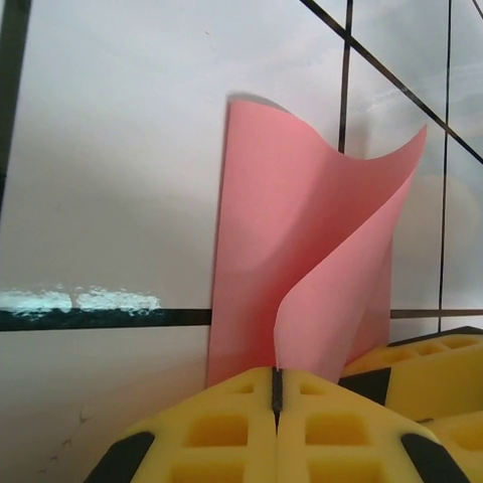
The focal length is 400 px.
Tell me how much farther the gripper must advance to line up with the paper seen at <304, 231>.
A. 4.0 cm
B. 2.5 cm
A. 4.0 cm
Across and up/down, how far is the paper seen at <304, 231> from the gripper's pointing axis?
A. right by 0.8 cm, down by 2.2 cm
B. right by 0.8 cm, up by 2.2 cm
B. right by 0.8 cm, up by 2.2 cm
